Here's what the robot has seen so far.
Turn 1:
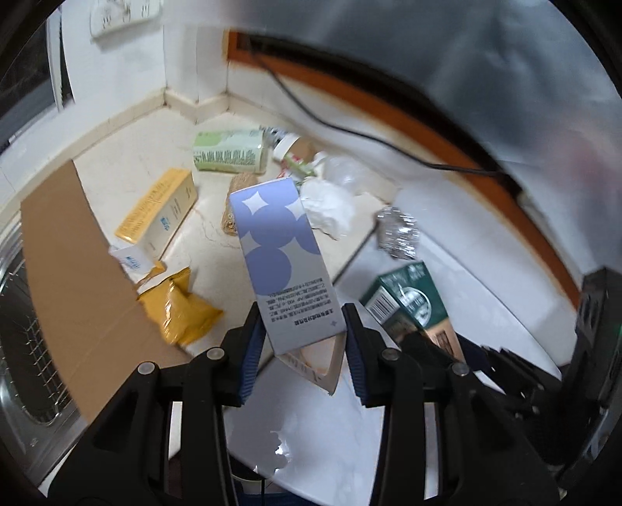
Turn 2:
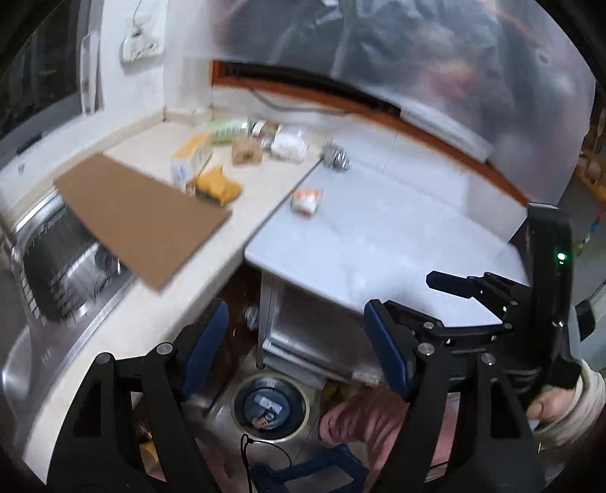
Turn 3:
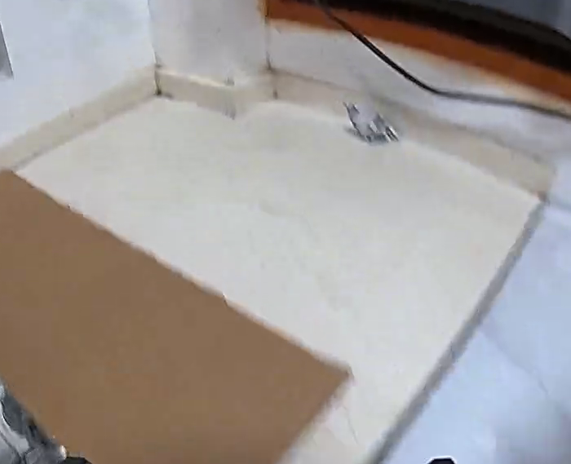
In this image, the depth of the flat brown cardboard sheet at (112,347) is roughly 352 mm.
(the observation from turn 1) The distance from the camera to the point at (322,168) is 341 mm.
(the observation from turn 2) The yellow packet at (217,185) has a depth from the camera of 356 mm.
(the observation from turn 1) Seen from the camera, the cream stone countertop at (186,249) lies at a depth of 263 mm.
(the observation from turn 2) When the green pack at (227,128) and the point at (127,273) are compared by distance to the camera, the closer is the point at (127,273).
